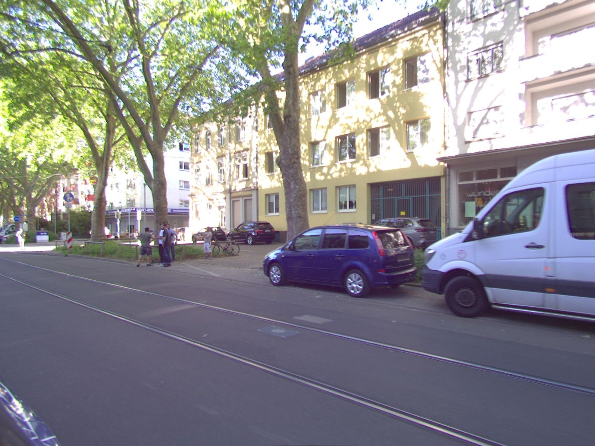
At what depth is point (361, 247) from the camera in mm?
7996

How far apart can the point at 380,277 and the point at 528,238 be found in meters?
3.00

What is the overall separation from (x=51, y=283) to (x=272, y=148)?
2179 centimetres

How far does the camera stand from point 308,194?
522 inches

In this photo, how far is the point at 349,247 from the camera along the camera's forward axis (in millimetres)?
8277

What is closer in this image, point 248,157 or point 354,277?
point 354,277

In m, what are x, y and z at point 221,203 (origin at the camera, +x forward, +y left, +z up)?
(36.79, 7.44, 1.83)

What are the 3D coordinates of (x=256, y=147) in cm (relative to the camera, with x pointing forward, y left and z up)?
(3216, 348, 634)

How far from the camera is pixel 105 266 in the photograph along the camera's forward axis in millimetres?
16119

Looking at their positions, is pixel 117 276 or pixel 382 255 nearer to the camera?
pixel 382 255

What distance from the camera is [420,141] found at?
69.7 feet

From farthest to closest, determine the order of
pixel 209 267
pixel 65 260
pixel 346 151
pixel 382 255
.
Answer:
pixel 346 151, pixel 65 260, pixel 209 267, pixel 382 255

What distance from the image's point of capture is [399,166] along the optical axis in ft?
72.0

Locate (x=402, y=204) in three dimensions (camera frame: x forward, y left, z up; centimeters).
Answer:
(2651, -763, 128)

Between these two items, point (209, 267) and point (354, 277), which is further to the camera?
point (209, 267)

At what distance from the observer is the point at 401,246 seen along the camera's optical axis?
26.5 ft

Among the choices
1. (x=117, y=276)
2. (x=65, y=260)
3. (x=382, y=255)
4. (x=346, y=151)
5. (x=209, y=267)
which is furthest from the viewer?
(x=346, y=151)

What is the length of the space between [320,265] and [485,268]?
381 centimetres

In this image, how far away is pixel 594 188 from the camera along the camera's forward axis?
4.85 meters

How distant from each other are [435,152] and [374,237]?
1440 centimetres

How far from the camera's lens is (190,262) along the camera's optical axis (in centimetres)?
1713

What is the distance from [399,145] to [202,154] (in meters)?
23.5

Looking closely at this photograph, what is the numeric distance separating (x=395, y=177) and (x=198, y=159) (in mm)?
24322
